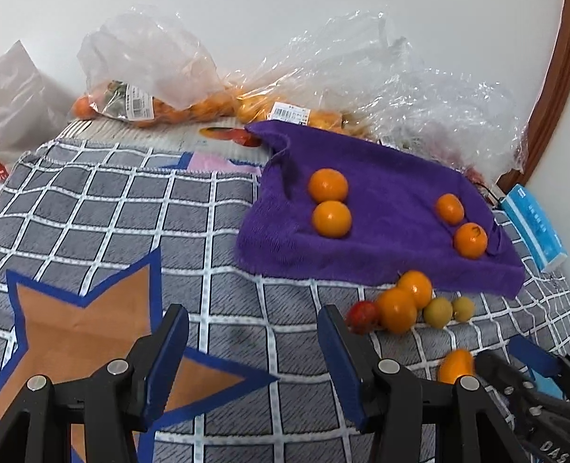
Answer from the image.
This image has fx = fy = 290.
the purple towel at pixel (390, 193) distance to camera	35 cm
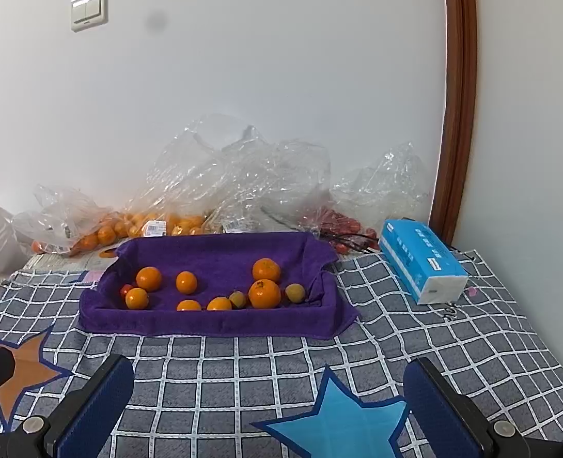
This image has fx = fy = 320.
point (252, 117) distance to camera	62 cm
